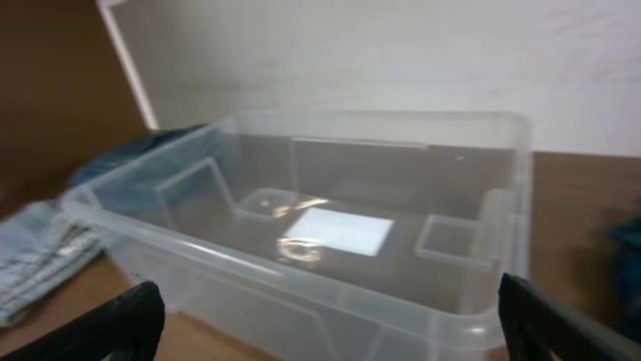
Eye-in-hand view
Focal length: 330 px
Input: What side-to-side motion aligns the claw with the container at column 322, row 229? Answer in m. Number only. Use signs: + is right.
Output: 0.004
Input: What's the depth of the container in this frame? Answer in m. Number only.
Output: 0.427
